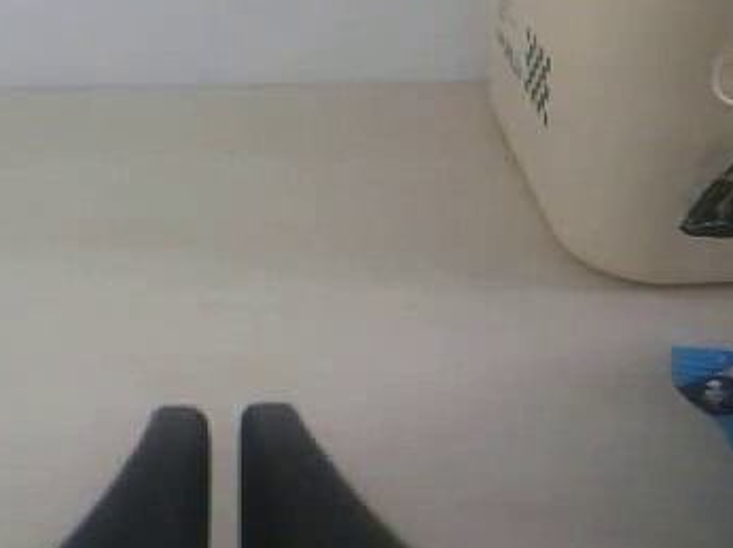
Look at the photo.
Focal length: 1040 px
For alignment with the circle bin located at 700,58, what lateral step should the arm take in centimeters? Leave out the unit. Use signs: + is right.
17.0
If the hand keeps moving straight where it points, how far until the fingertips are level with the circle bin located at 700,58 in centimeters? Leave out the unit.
28.0
